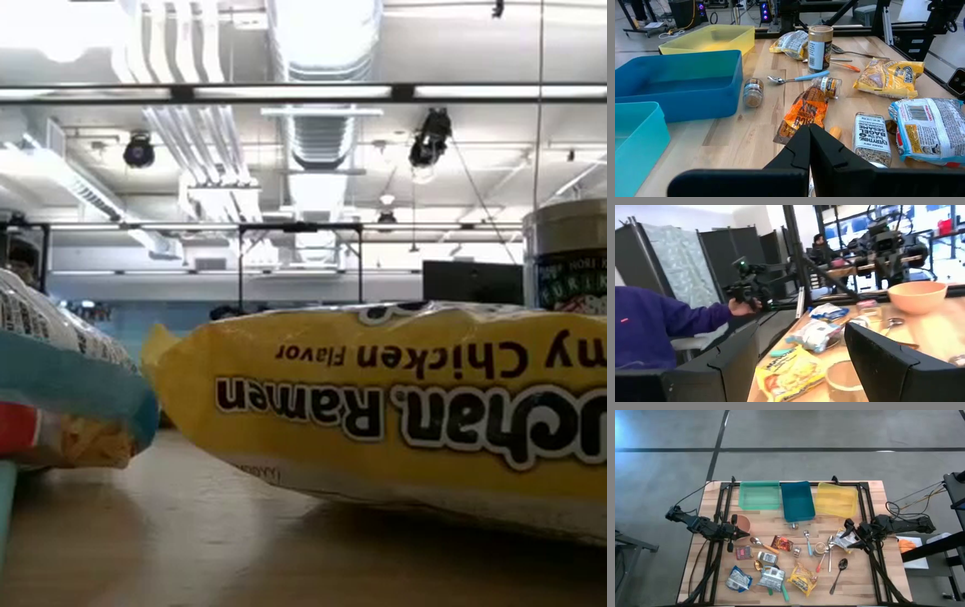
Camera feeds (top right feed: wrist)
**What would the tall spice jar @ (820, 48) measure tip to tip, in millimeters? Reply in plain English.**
Measured end to end, the tall spice jar @ (820, 48) is approximately 112 mm.

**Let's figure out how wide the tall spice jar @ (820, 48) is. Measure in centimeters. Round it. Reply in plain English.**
To grasp the tall spice jar @ (820, 48), the gripper must open about 6 cm.

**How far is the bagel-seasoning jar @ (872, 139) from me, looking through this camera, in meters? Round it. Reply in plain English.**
The bagel-seasoning jar @ (872, 139) lies at roughly 0.23 m from the camera.

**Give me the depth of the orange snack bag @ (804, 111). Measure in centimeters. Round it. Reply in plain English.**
In this image, the depth of the orange snack bag @ (804, 111) is roughly 32 cm.

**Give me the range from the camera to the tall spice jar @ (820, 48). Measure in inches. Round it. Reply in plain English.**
The distance between the lens and the tall spice jar @ (820, 48) is 17 in.

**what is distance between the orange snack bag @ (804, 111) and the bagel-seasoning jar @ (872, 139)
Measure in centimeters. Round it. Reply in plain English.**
As the crow flies, the orange snack bag @ (804, 111) to the bagel-seasoning jar @ (872, 139) is 12 cm.

